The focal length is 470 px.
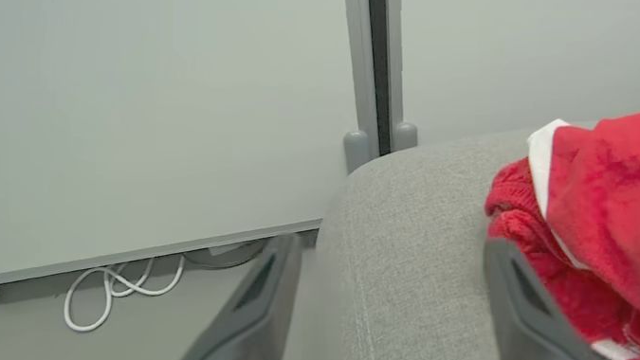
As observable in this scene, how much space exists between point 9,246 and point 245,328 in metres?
0.88

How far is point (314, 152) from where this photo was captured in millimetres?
772

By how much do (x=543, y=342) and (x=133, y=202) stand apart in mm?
789

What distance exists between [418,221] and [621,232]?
0.17 m

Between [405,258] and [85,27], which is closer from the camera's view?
[405,258]

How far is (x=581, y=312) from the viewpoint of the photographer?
0.761 feet

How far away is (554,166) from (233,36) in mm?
527

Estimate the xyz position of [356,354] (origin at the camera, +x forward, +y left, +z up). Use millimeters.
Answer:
(282, -22, -109)

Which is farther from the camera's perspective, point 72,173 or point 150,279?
point 150,279

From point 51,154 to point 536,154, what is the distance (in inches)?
27.55

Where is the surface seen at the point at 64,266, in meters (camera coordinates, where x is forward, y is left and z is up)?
(0.841, 0.426, -0.148)

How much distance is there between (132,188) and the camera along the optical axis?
77.7 centimetres

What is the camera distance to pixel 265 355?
8.3 cm

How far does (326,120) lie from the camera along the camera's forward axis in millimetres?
748

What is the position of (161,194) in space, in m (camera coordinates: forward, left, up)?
(0.787, 0.248, -0.025)

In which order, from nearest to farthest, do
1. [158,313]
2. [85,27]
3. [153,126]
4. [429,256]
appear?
[429,256] → [85,27] → [153,126] → [158,313]

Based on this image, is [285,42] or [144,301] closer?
[285,42]

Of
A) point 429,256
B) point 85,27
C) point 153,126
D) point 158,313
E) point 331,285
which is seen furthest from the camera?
point 158,313

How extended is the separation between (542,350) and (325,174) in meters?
0.73

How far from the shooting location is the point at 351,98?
732 mm

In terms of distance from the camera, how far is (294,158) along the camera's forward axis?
2.548 ft

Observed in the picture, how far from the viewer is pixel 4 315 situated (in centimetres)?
86.6

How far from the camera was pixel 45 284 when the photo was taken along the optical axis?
92.1 centimetres
